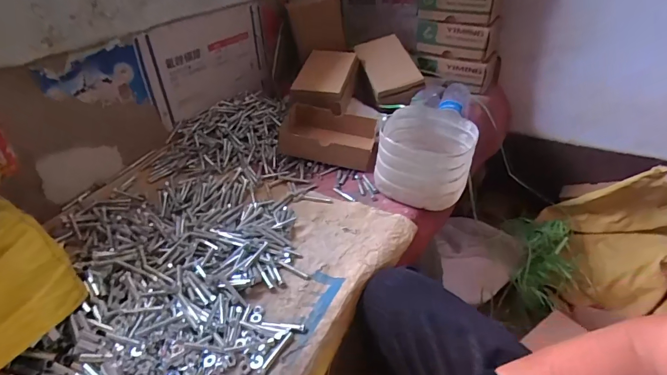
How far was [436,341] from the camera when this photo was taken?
1.494 feet

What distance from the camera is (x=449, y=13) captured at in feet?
3.38

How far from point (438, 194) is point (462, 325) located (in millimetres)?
245

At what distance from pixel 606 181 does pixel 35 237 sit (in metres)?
1.36

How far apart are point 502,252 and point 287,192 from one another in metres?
0.64

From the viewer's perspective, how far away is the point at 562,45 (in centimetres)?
106.0

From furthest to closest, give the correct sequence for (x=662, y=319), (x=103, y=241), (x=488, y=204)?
(x=488, y=204), (x=103, y=241), (x=662, y=319)

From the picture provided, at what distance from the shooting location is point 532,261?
3.318ft

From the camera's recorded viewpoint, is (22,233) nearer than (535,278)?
Yes

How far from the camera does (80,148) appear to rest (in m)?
0.73

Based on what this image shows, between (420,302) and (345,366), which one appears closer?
(420,302)

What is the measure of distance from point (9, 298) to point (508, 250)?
1.02 m

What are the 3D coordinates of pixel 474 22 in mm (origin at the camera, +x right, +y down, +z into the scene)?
(362, -422, 1008)

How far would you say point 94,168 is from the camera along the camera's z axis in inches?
30.22

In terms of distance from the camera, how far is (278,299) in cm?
53.8

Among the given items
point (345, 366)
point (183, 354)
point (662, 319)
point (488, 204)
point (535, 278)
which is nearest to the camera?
point (662, 319)

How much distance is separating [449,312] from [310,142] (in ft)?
1.41

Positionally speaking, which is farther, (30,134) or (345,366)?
(30,134)

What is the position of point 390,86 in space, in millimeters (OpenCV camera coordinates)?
(158, -282, 1093)

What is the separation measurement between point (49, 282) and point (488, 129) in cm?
107.3

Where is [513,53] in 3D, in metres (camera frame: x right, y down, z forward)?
(0.491, -0.365, 1.075)

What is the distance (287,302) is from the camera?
20.93 inches

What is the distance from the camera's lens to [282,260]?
584 millimetres
